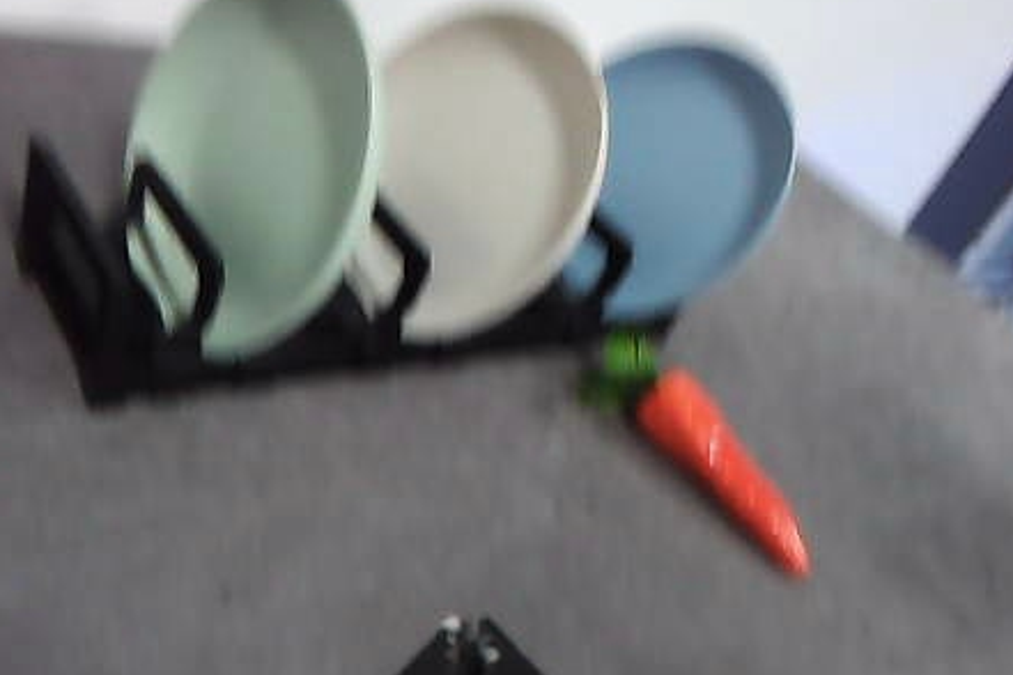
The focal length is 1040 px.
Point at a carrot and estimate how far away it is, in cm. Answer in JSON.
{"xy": [720, 464], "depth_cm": 59.2}
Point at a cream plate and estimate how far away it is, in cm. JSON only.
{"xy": [497, 157], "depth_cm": 60.0}
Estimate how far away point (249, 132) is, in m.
0.551
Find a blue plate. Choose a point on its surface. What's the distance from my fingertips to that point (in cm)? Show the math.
Where the fingertips would meet: pixel (469, 655), depth ~ 13.3 cm
Blue plate: pixel (697, 168), depth ~ 68.5 cm
Ahead = object depth - fingertip depth = 68.5 - 13.3 = 55.2 cm
Right of the fingertips ~ 14.9 cm
Down from the fingertips ~ -20.8 cm
Straight-line distance = sqrt(ahead**2 + right**2 + down**2) = sqrt(55.2**2 + 14.9**2 + (-20.8)**2) = 60.8 cm
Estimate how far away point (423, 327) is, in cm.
57.9
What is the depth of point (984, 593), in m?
0.636
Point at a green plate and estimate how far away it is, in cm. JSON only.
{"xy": [256, 148], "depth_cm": 54.7}
